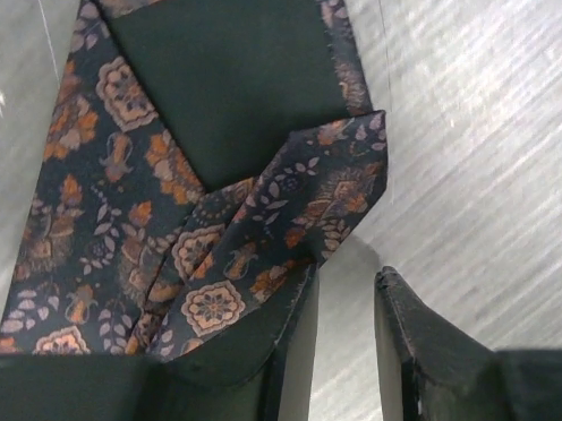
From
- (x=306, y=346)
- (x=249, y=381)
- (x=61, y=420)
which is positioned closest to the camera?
(x=61, y=420)

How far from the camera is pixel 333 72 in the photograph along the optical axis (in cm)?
12.8

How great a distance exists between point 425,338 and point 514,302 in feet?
0.30

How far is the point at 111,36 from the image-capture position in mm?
126

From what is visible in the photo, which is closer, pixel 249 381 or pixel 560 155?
pixel 249 381

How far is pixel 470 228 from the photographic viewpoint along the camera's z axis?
146mm

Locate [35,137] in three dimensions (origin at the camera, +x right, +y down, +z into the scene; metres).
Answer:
(-0.062, -0.019, 0.136)

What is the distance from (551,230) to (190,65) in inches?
4.66

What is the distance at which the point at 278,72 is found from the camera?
12.8 cm

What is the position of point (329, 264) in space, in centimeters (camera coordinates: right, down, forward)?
(1.5, 1.7, 15.0)

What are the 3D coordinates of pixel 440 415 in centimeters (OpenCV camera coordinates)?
(1.5, 2.0, 4.5)

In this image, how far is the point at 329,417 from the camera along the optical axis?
0.17 m

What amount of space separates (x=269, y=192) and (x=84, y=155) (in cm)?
4.9

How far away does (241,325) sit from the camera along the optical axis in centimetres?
9.8

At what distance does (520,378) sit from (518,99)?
4.74 inches

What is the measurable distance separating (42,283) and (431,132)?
0.12 metres

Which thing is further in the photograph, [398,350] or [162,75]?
[162,75]

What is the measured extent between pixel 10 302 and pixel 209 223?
0.205ft

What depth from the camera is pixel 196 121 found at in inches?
5.23

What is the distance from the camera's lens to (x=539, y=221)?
145 mm

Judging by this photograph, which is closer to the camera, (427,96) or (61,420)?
(61,420)

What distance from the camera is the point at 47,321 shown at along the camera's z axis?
0.15 meters

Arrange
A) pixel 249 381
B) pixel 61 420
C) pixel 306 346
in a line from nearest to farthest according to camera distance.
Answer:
1. pixel 61 420
2. pixel 249 381
3. pixel 306 346
